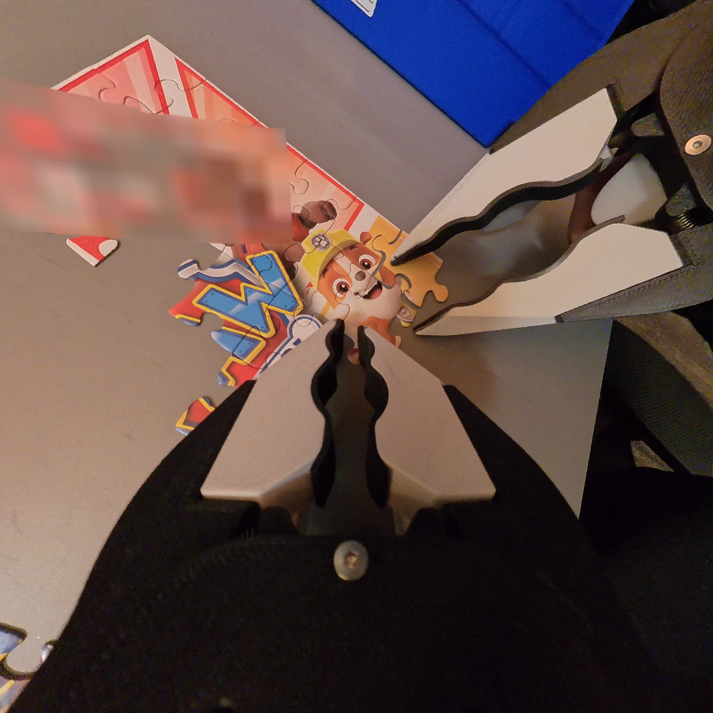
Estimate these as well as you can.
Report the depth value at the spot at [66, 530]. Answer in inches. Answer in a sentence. The spot at [66, 530] appears at a camera distance of 4.1 in.
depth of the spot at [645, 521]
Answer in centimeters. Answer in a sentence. From the viewpoint of this photo, the spot at [645, 521] is 21.4 cm away.
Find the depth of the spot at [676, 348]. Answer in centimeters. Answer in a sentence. The distance between the lens and the spot at [676, 348] is 140.3 cm.
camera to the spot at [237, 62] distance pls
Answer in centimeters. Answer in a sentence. Relative to the camera, the spot at [237, 62] sits at a depth of 17.2 cm.
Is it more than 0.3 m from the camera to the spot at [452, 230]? No
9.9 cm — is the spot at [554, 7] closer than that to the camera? No
